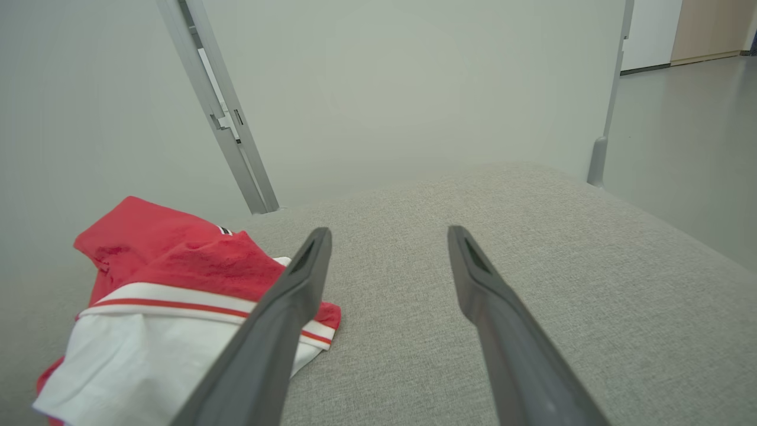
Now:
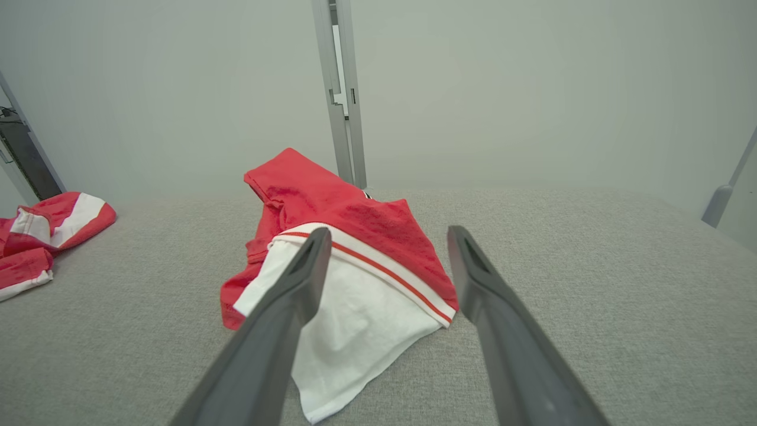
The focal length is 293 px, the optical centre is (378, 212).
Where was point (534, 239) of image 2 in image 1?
[419, 230]
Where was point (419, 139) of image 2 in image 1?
[320, 149]
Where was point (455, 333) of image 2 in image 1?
[336, 353]
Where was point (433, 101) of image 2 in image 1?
[323, 109]
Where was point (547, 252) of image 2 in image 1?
[430, 241]
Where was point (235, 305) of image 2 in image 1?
[35, 403]
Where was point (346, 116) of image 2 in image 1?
[237, 139]
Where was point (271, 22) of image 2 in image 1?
[127, 53]
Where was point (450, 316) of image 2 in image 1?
[330, 336]
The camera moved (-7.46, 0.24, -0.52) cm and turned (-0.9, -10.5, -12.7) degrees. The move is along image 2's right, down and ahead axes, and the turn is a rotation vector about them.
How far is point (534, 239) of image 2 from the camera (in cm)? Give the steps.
Same point in image 1: (419, 230)
Lens distortion: small
Without the rotation = (419, 230) rotated by (0.9, 10.5, 12.7) degrees = (471, 241)
Shift in x = 471 - 534 = -63 px
Pixels from centre = 471 - 378 = 93 px
Depth = (focal length * move right - pixels from centre * move ahead) / shift = (293 * (-7.46) - 93 * (-0.52)) / (-63) = (-2185.78 - (-48.36)) / (-63) = -2137.42 / (-63) = 33.9 cm
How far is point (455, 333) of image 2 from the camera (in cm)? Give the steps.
Same point in image 1: (336, 353)
Lens distortion: small
Without the rotation = (336, 353) rotated by (0.9, 10.5, 12.7) degrees = (361, 338)
Shift in x = 361 - 455 = -94 px
Pixels from centre = 361 - 378 = -17 px
Depth = (focal length * move right - pixels from centre * move ahead) / shift = (293 * (-7.46) - (-17) * (-0.52)) / (-94) = (-2185.78 - 8.84) / (-94) = -2194.62 / (-94) = 23.3 cm
